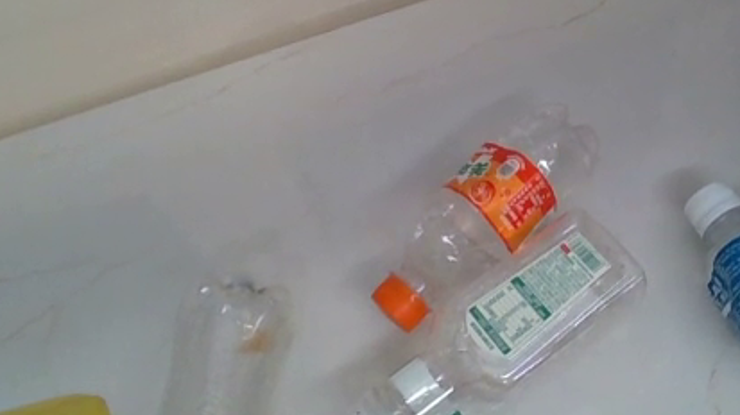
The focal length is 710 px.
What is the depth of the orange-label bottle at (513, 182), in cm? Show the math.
Actual size ≈ 4.0 cm
Edge pixels: (483, 214), (533, 163)
Size in pixels = √((533 − 483)² + (214 − 163)²) = 71 px
Depth = focal length × actual size / size in pixels = 710 × 4.0 / 71 = 40.0 cm
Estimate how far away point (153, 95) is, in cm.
51.9
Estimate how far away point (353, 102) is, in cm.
50.0
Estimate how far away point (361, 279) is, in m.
0.426
